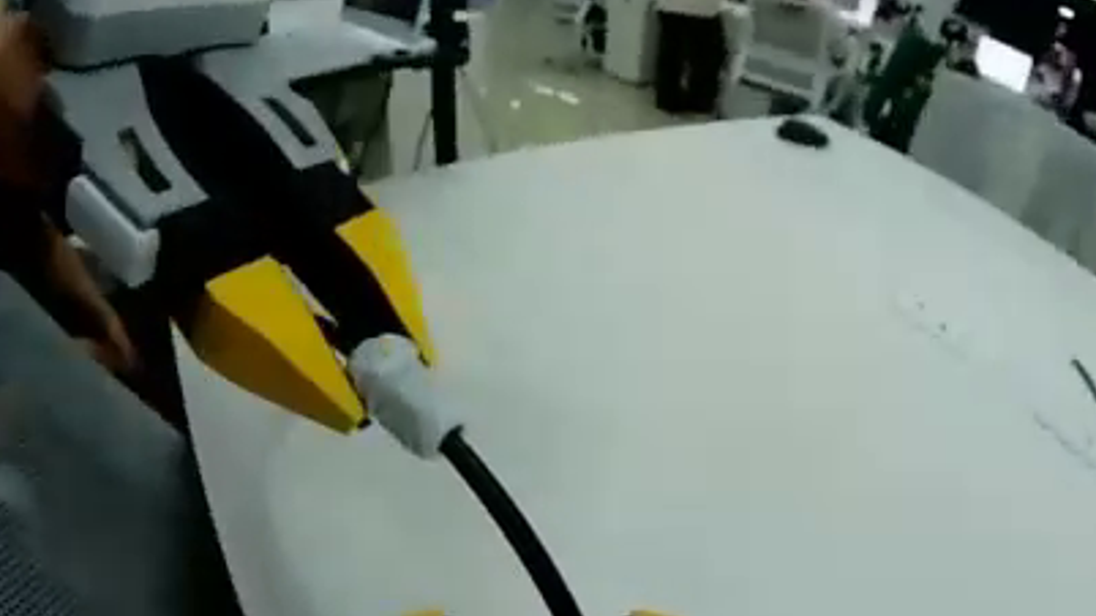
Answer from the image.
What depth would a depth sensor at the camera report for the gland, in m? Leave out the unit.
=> 0.134
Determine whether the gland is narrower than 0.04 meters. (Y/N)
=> Y
